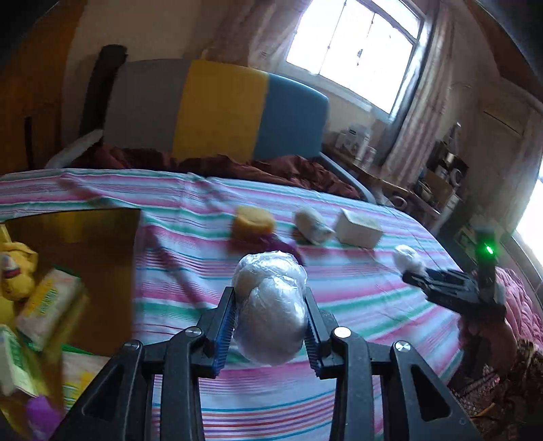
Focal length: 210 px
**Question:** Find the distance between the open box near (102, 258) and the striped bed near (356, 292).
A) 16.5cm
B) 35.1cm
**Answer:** B

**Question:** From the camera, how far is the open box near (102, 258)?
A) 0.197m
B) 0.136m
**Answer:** A

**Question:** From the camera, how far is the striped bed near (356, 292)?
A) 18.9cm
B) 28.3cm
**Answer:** B

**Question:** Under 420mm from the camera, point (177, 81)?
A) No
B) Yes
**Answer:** A

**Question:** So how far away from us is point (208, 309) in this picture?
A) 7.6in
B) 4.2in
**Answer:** A

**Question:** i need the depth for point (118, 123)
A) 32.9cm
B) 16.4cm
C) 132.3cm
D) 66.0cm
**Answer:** D

